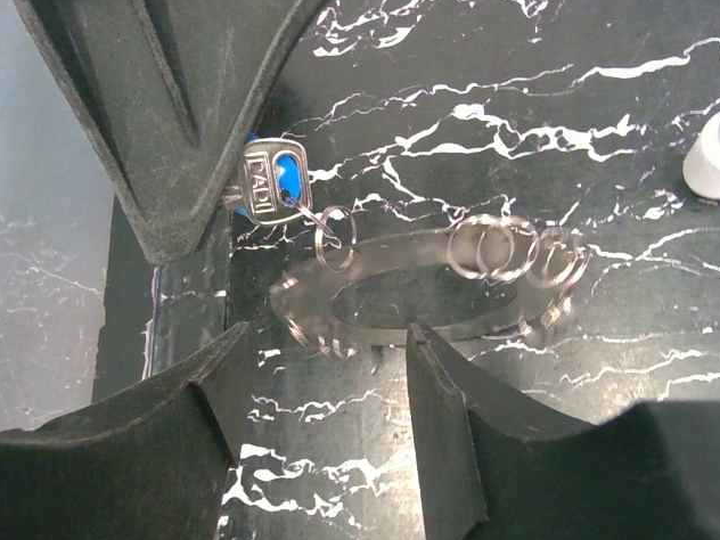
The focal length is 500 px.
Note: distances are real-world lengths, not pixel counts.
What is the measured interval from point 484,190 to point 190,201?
22.5 cm

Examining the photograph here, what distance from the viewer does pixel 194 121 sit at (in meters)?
0.127

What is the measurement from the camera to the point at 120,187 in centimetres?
12.8

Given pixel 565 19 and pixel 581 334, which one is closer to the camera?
pixel 581 334

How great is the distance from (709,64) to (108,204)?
0.453 m

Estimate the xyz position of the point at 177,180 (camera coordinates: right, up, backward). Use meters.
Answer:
(-0.049, 0.024, -0.131)

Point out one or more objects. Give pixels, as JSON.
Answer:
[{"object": "keyring", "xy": [406, 281]}]

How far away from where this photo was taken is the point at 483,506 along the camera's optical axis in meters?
0.062

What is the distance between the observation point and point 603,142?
299mm

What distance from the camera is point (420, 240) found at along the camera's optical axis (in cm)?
32.4

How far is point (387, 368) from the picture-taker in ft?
1.024

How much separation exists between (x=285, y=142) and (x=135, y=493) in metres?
0.102

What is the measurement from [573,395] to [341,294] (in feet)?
0.507

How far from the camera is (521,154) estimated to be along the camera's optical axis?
12.39 inches

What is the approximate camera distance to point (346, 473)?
1.003 feet

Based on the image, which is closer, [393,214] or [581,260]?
[581,260]

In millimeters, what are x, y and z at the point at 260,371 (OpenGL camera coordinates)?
(-70, -71, -343)

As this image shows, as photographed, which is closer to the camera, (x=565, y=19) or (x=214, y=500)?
(x=214, y=500)
